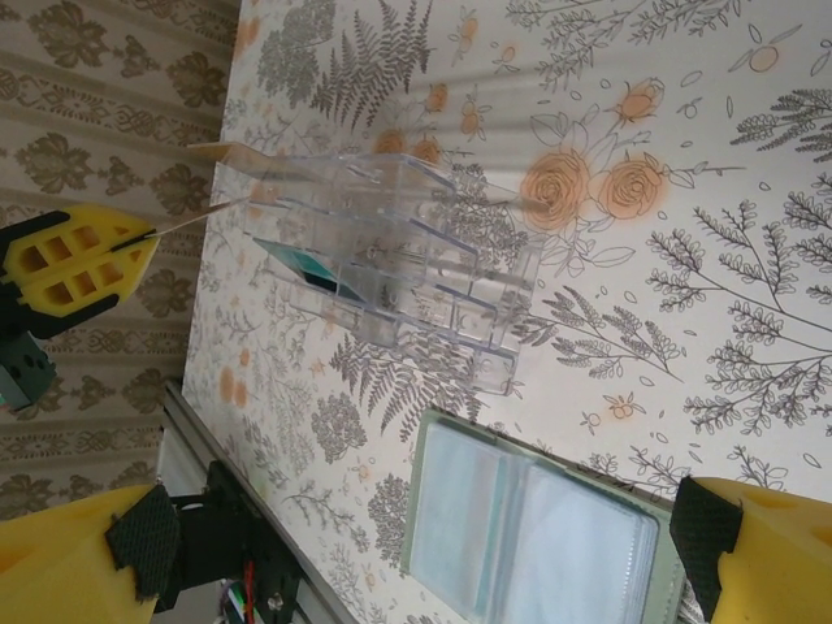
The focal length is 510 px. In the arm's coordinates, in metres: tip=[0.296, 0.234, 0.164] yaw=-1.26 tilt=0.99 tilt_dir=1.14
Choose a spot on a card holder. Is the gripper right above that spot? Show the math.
Card holder: at (515, 538)
Where the gripper would land: (719, 442)
Gap right in the picture ≈ -0.095 m
Gap up in the picture ≈ -0.051 m
Picture right, in the arm's axes = (cos(yaw), sin(yaw)) = (cos(-1.26), sin(-1.26)) = (0.306, -0.952)
Picture up, in the arm's axes = (-sin(yaw), cos(yaw)) = (0.952, 0.306)
Move = gap right × picture right + gap up × picture up = -0.095 × (0.306, -0.952) + (-0.051) × (0.952, 0.306) = (-0.078, 0.075) m
Target = tip + move = (0.296, 0.234) + (-0.078, 0.075) = (0.218, 0.309) m
Length of the move = √((-0.078)² + 0.075²) = 0.108 m
Lined up (within 0.02 m)? 0.108 ≥ 0.02, so no
